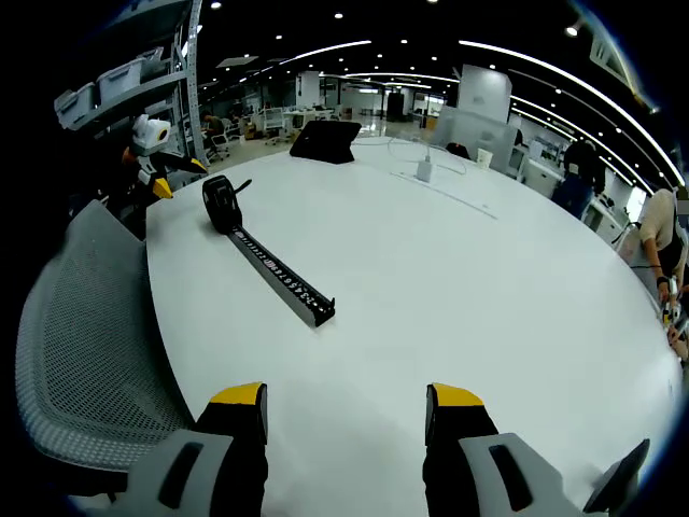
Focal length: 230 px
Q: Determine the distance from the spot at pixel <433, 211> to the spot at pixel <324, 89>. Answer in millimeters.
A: Approximately 5914 millimeters.
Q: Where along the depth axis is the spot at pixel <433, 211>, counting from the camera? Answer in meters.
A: The camera is 0.382 meters from the spot at pixel <433, 211>.
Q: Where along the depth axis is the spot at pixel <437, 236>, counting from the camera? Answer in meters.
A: Somewhere near 0.326 meters.
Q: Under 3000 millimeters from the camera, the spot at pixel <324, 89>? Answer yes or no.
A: No
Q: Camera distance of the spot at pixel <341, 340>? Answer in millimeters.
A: Its depth is about 203 millimeters.
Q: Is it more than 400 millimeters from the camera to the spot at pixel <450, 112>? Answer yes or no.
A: Yes
